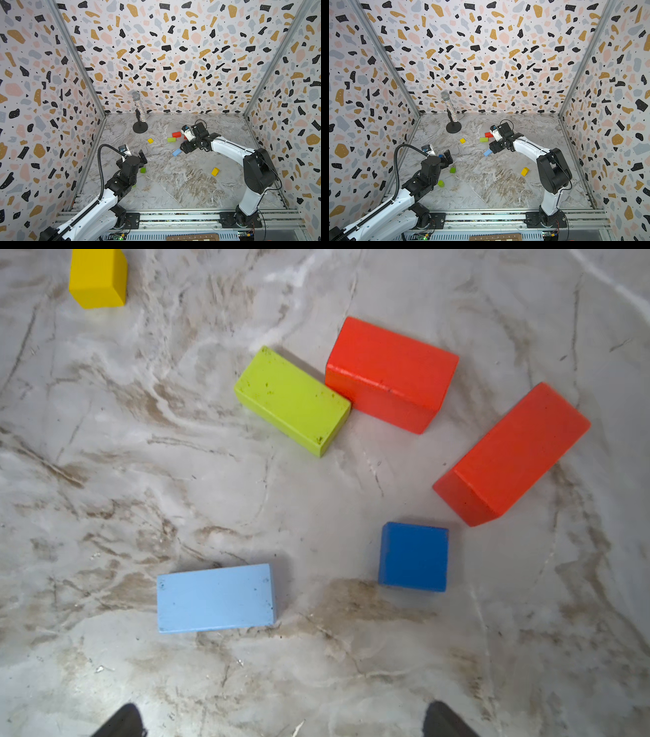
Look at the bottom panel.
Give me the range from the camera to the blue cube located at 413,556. 16.6 cm.
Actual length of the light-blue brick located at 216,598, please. 6.1 cm.
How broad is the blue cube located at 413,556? 3.3 cm.
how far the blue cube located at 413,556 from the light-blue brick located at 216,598 10.1 cm.
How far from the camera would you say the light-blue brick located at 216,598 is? 17.1 cm.
